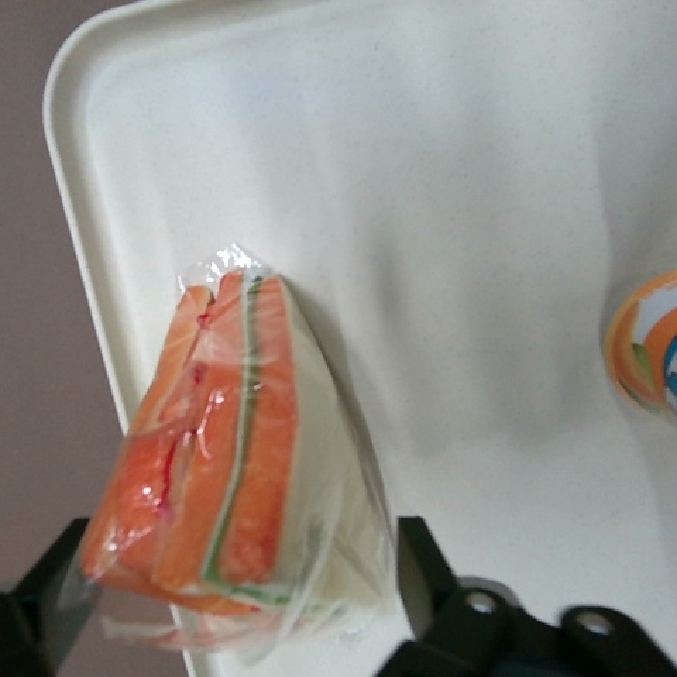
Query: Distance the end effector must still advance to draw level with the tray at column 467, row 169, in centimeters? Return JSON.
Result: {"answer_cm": 3.4}
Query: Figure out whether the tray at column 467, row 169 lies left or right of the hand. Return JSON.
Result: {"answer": "right"}
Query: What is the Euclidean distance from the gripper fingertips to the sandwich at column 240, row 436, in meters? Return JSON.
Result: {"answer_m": 0.041}
